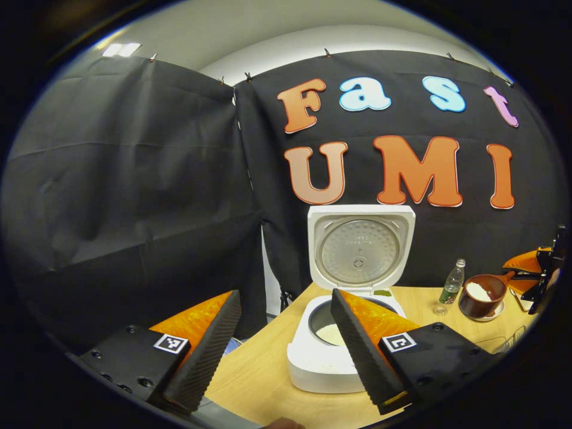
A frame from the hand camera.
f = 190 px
Q: Find the depth of pixel (329, 266).
A: Close to 0.446 m.
Q: I need to know: is pixel (267, 192) nearer the camera than pixel (282, 122) is? (yes/no)
A: No
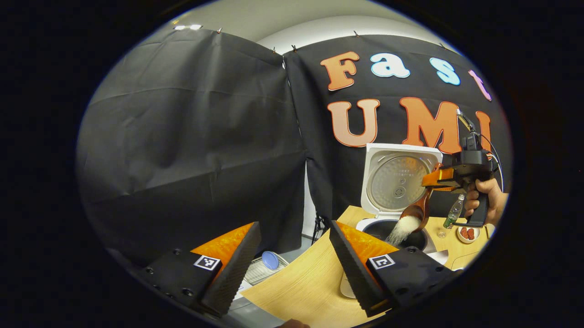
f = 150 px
Q: Find the depth of pixel (237, 269).
A: Close to 0.071 m.
Q: I need to know: is pixel (242, 141) nearer the camera than the booth wall at pixel (191, 136) is? (yes/no)
A: No
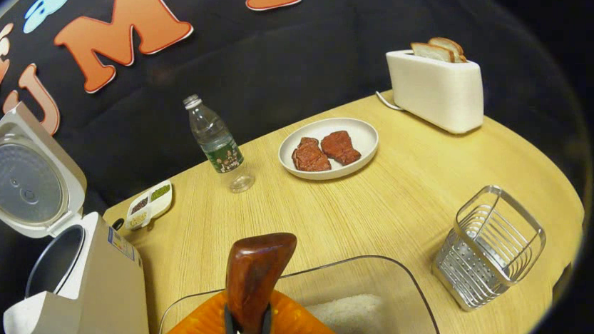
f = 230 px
Q: Find the depth of pixel (395, 67).
A: Close to 0.432 m.
Q: I need to know: is the wooden spoon at pixel (254, 276) nearer the camera than pixel (376, 49) is? (yes/no)
A: Yes
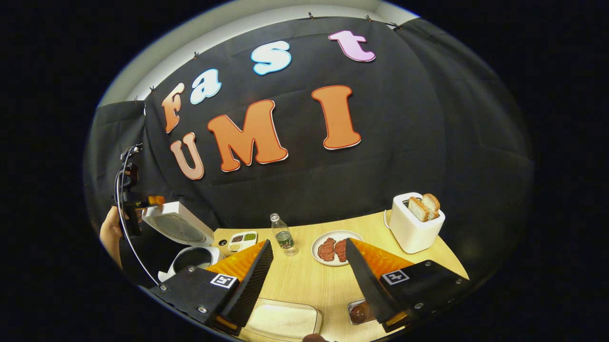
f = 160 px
Q: Find the depth of the white toaster at pixel (416, 223).
A: Close to 0.325 m.
Q: I need to know: is the rice cooker at pixel (192, 256) nearer the camera than the small divided dish at pixel (242, 240) is? (yes/no)
A: Yes
